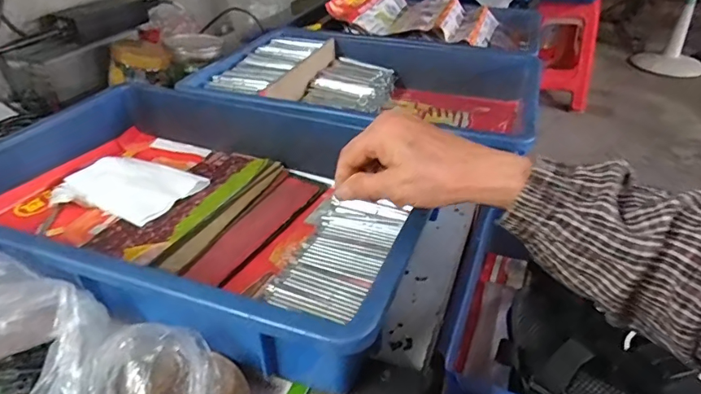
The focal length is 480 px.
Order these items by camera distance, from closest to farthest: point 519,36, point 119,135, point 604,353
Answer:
point 604,353 < point 119,135 < point 519,36

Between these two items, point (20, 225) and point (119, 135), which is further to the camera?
point (119, 135)

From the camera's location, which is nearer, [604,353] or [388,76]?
[604,353]

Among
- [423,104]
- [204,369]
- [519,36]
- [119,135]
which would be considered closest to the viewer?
[204,369]

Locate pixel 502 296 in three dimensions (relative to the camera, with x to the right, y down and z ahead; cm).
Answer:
(18.2, 12.0, 57.7)

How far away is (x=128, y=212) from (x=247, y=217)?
0.114 meters

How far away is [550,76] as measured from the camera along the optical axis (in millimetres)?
2625

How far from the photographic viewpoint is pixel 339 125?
0.523 metres

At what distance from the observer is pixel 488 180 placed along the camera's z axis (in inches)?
12.40

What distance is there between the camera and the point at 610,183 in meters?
0.294

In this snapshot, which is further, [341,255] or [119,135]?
[119,135]

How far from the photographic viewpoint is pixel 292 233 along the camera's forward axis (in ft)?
1.546

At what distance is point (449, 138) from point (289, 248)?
195 mm

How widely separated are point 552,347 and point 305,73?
48.4 cm

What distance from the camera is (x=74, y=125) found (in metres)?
0.566

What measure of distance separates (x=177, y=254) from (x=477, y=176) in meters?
0.268

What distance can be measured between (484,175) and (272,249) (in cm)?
21.7

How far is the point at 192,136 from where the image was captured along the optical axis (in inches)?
24.15

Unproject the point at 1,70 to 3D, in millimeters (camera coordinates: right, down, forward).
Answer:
(-458, -166, 630)

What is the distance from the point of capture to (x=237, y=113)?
572 millimetres

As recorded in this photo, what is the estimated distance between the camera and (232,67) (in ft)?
2.241

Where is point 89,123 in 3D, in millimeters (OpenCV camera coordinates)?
(-315, -89, 578)

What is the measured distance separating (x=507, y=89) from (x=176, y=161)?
1.598 feet
